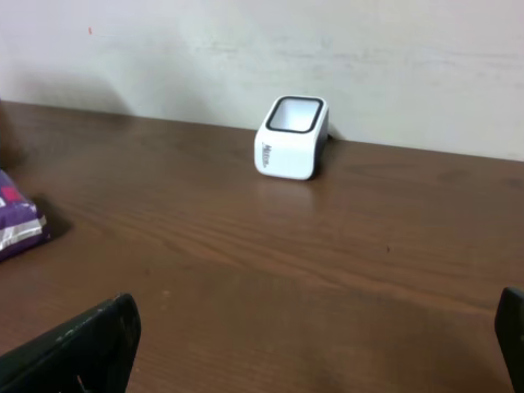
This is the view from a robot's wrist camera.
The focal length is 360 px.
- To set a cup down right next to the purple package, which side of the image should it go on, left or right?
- Left
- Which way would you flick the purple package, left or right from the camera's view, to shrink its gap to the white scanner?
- Right
